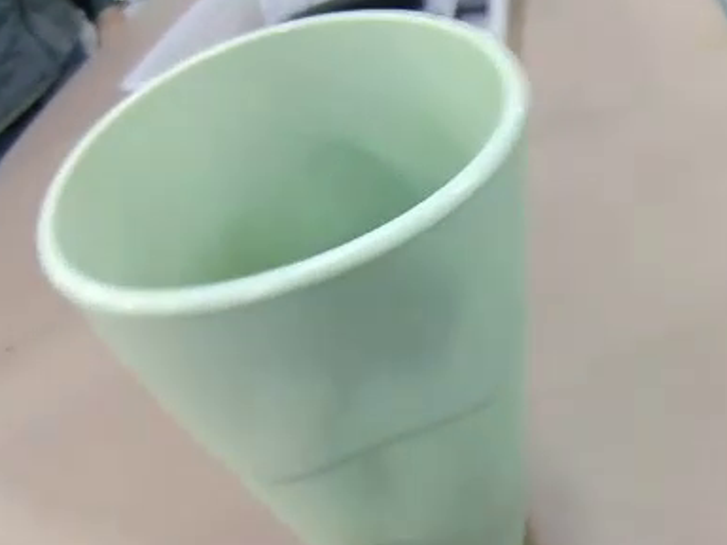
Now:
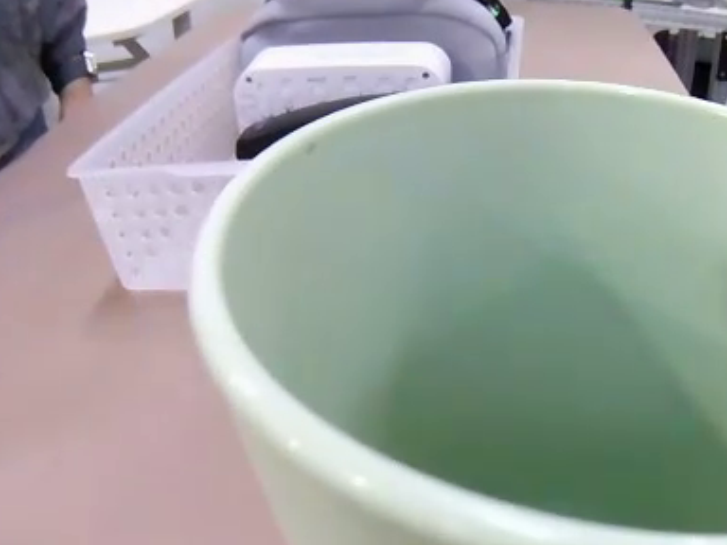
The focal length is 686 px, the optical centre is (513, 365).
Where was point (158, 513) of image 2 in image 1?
hidden
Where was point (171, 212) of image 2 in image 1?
hidden
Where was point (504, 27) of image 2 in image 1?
out of view
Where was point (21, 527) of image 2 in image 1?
[115, 375]
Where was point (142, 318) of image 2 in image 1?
hidden
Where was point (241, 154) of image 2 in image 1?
hidden
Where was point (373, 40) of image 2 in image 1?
out of view
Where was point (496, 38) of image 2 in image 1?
out of view
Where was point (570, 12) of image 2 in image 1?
out of view
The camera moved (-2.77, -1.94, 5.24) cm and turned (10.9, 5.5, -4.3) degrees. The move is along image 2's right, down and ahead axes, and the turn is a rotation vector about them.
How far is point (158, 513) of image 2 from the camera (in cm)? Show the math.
Same point in image 1: hidden, so can't triangulate
Depth ~ 22.3 cm
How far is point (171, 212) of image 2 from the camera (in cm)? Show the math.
Same point in image 1: hidden, so can't triangulate
Depth ~ 28.4 cm
